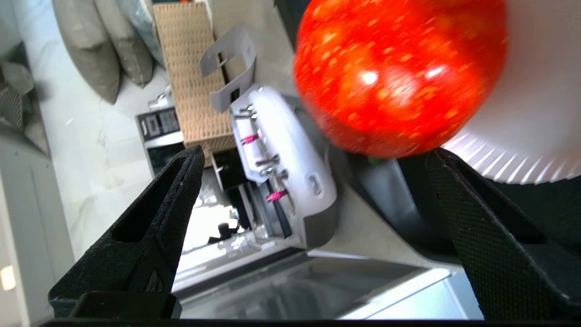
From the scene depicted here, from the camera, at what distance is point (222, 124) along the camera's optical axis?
74.6cm

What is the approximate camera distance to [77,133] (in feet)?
4.293

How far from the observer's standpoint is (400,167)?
0.210 m

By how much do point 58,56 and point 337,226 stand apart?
1.593m

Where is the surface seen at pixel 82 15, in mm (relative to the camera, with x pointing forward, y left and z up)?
(1104, 797, 567)

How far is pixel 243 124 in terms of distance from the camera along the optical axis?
0.478m

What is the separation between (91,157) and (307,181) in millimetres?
1381

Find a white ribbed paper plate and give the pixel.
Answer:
(535,113)

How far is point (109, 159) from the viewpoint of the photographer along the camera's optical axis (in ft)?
4.364

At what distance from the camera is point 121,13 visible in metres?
1.115

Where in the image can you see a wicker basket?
(190, 68)

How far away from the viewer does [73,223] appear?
4.125 ft

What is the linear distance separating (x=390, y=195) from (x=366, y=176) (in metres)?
0.022

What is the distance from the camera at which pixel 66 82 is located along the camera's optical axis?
1323 mm

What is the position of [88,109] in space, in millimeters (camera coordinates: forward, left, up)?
(1330, 934, 251)

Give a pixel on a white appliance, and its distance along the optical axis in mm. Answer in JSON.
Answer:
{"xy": [281, 159], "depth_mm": 301}
